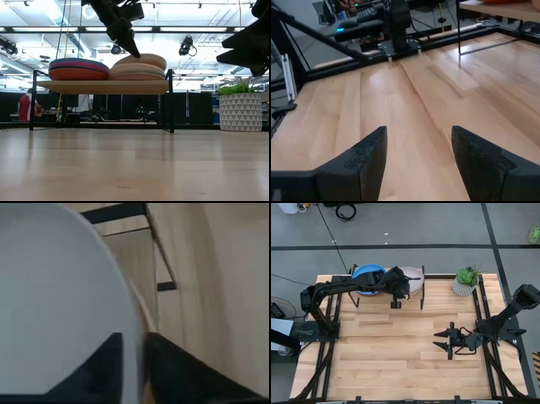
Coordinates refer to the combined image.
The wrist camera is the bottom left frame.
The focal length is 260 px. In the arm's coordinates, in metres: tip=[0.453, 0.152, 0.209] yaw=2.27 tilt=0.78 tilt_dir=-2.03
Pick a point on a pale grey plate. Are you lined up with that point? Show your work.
Pale grey plate: at (9, 299)
Going straight down, the gripper lands at: (195, 377)
Offset right in the image ≈ -0.082 m
Offset up in the image ≈ 0.035 m
Image right, in the arm's axes = (cos(yaw), sin(yaw)) = (cos(2.27), sin(2.27)) = (-0.644, 0.765)
Image up, in the arm's axes = (-sin(yaw), cos(yaw)) = (-0.765, -0.644)
Move = offset right × image right + offset up × image up = -0.082 × (-0.644, 0.765) + 0.035 × (-0.765, -0.644) = (0.026, -0.085) m
Target = tip + move = (0.453, 0.152) + (0.026, -0.085) = (0.479, 0.067) m
Distance to move = √(0.026² + (-0.085)²) = 0.089 m
Lined up (within 0.02 m)? 0.089 ≥ 0.02, so no
